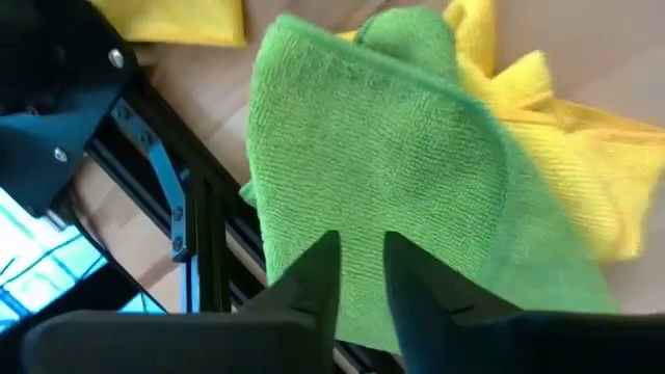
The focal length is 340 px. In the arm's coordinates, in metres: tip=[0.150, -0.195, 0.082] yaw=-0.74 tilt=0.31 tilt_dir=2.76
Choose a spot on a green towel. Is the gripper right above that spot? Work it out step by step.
Green towel: at (395, 156)
Where the gripper would land: (382, 205)
Offset right in the image: about 0.004 m
Offset up in the image: about 0.020 m
Image right, in the arm's axes = (cos(yaw), sin(yaw)) = (cos(-0.74), sin(-0.74)) = (0.738, -0.674)
Image up, in the arm's axes = (-sin(yaw), cos(yaw)) = (0.674, 0.738)
Move = offset right * image right + offset up * image up = 0.004 * (0.738, -0.674) + 0.020 * (0.674, 0.738) = (0.016, 0.012) m
Goal = tip + move = (0.150, -0.195) + (0.016, 0.012) = (0.166, -0.183) m
Distance to move = sqrt(0.016^2 + 0.012^2) = 0.02000 m
Lined up (within 0.02 m)? 0.02000 >= 0.02, so no
